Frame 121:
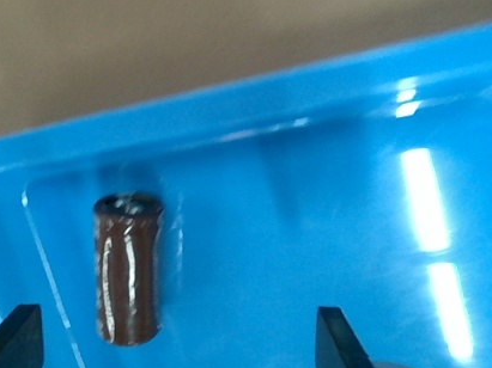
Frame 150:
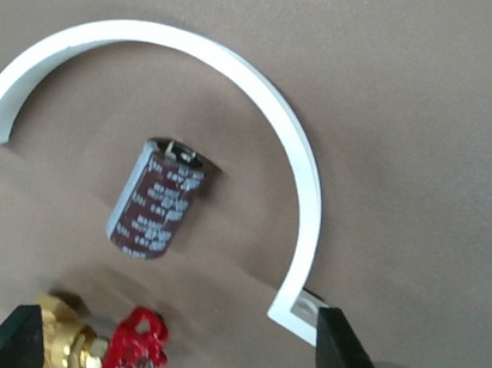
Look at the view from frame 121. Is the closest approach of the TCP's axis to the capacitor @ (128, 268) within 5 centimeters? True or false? true
